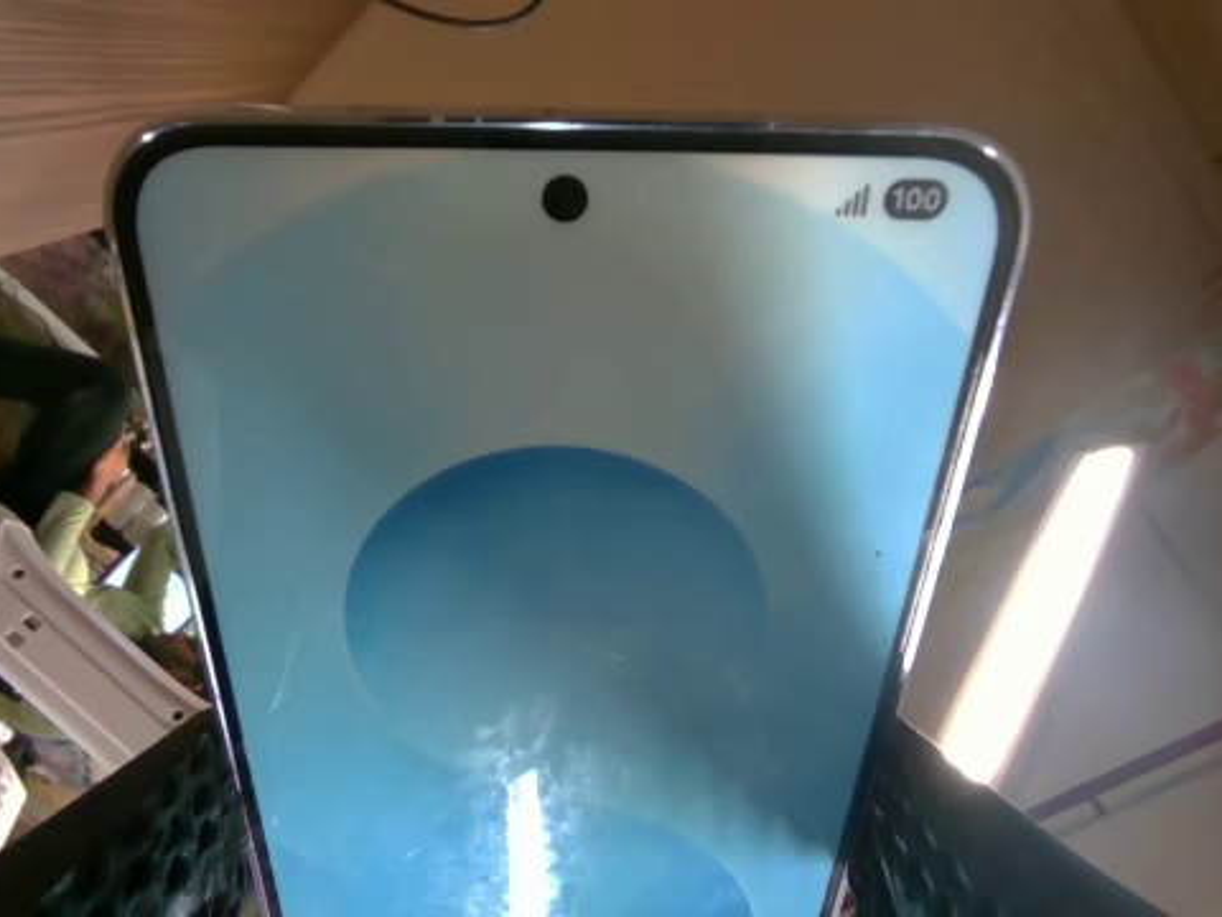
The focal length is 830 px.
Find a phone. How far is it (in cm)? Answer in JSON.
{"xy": [568, 360], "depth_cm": 7.2}
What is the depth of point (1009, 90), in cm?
71.5
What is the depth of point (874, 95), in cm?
73.4
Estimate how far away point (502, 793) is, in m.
0.092
